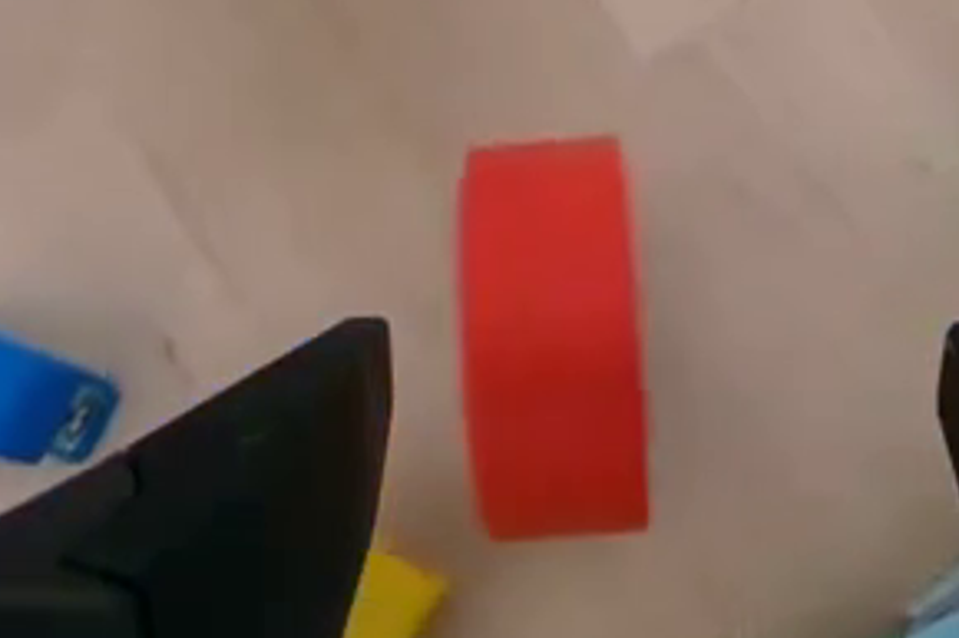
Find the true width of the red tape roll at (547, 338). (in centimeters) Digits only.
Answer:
2.4
